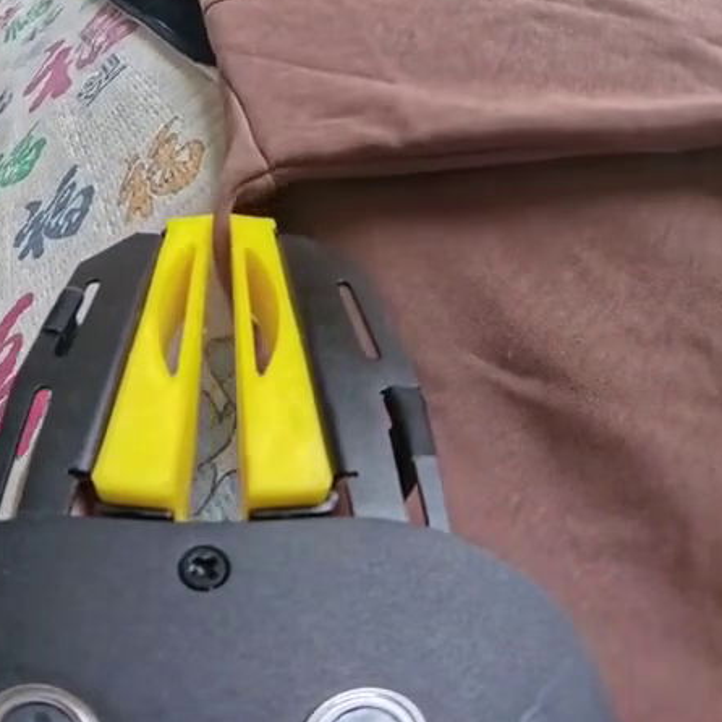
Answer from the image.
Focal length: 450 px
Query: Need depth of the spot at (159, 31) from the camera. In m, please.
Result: Its depth is about 0.301 metres.
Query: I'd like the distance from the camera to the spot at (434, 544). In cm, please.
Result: Around 6.3 centimetres.
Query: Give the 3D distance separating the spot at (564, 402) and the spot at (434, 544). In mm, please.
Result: The distance is about 107 millimetres.
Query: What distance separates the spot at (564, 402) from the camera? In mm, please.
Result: I'd say 153 millimetres.
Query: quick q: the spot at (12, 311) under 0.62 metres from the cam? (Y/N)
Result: Y
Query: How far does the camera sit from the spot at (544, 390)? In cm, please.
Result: Estimated at 15.6 centimetres.
